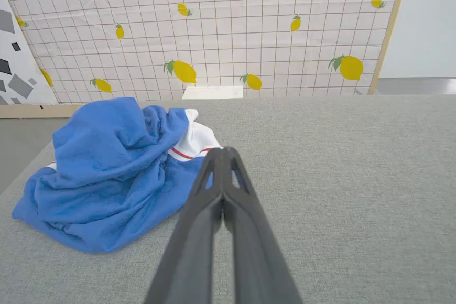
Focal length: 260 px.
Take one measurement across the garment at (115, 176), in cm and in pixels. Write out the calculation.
Physical span: about 18.6 cm
Opposite edges: (76, 248), (155, 105)
Apparent span = sqrt((155 - 76)^2 + (248 - 105)^2) = 163 px
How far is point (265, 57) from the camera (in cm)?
90.1
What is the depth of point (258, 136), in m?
0.35
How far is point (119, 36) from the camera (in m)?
0.91
